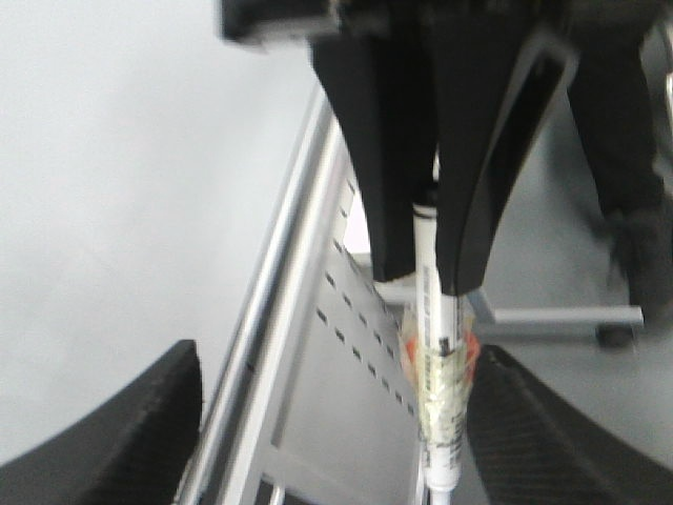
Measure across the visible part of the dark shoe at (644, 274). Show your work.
True size ~ 21.4 cm
Opposite edges: (644, 209), (644, 319)
Apparent size = 319 - 209 = 110 px
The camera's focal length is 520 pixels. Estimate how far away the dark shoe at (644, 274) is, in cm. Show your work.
Depth = focal length * true size / apparent size = 520 * 21.4 / 110 = 101.2 cm
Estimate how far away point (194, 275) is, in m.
0.347
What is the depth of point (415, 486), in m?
0.064
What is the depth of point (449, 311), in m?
0.164
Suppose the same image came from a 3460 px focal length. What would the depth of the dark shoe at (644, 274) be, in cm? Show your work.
Depth = focal length * true size / apparent size = 3460 * 21.4 / 110 = 673.1 cm
